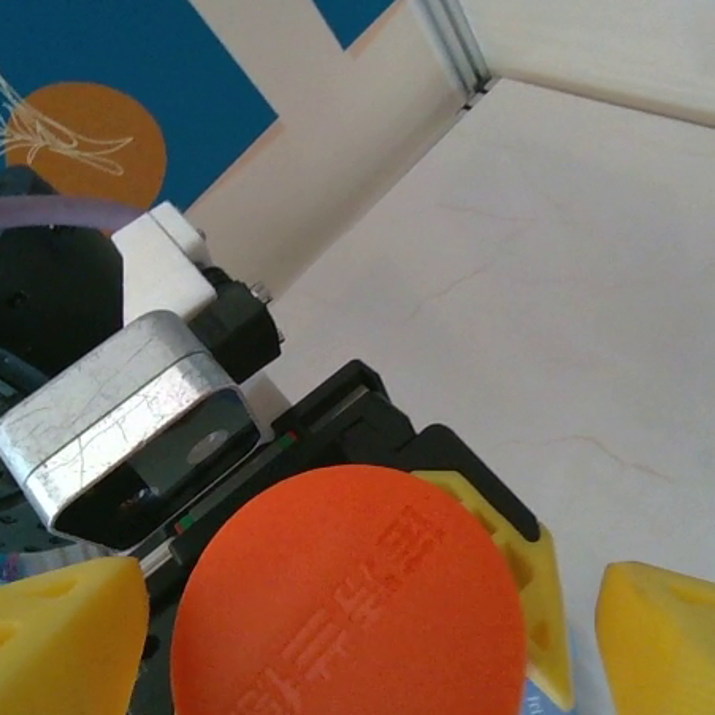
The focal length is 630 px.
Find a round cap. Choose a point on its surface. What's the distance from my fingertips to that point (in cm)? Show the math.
Where the fingertips would meet: at (372, 589), depth ~ 9.4 cm
Round cap: at (351, 615), depth ~ 8.5 cm
Forward = object depth - fingertip depth = 8.5 - 9.4 = -0.9 cm
Right of the fingertips ~ -0.3 cm
Down from the fingertips ~ 0.1 cm
Distance = sqrt(forward**2 + right**2 + down**2) = sqrt((-0.9)**2 + (-0.3)**2 + 0.1**2) = 1.0 cm
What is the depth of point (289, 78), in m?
0.703
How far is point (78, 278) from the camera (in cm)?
18.9
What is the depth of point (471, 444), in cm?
51.3
